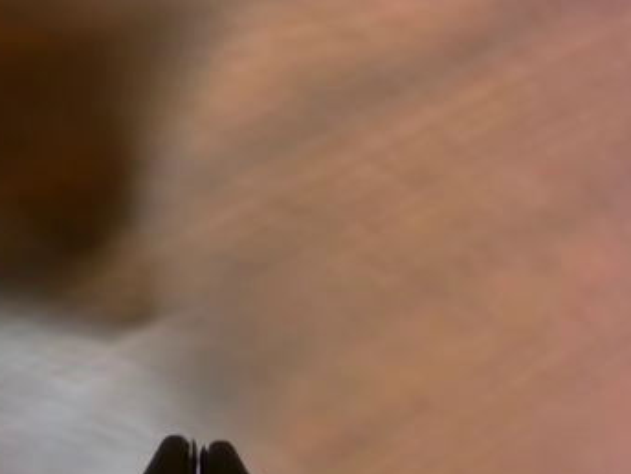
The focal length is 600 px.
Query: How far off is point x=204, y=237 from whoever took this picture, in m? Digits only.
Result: 0.109
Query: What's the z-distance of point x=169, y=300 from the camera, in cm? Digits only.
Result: 11.0
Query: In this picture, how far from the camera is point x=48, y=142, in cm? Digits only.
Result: 8.8
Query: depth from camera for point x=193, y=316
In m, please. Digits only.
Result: 0.114
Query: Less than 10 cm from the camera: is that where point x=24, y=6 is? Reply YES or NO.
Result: YES
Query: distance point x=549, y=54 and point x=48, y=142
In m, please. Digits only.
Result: 0.104
